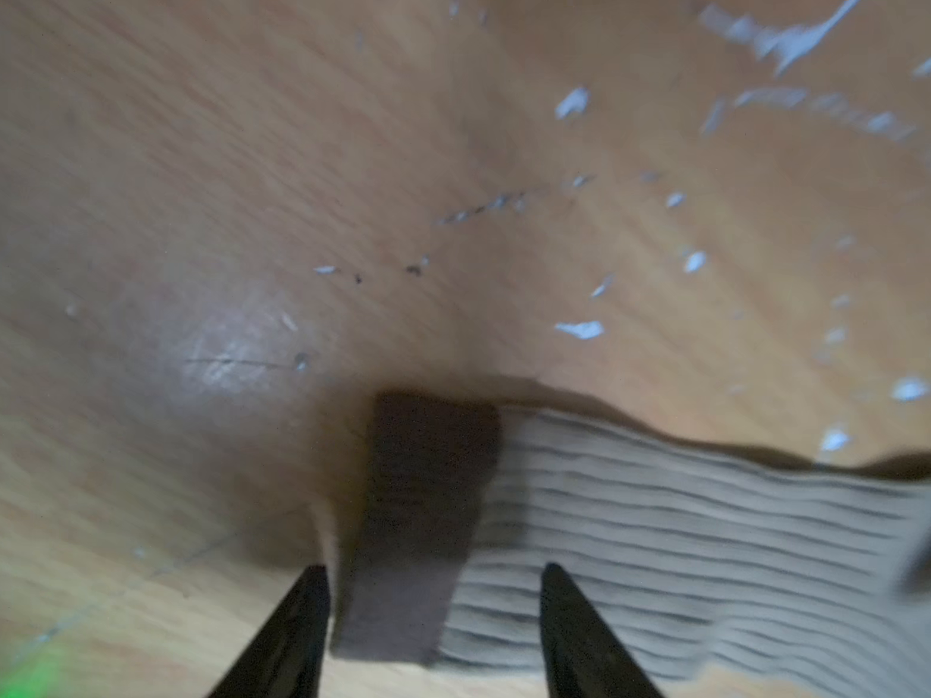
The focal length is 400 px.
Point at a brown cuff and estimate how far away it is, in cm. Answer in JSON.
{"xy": [432, 438], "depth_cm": 9.7}
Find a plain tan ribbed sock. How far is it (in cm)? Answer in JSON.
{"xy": [738, 565], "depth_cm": 12.4}
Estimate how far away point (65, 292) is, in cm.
7.9
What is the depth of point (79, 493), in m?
0.090
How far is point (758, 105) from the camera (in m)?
0.089
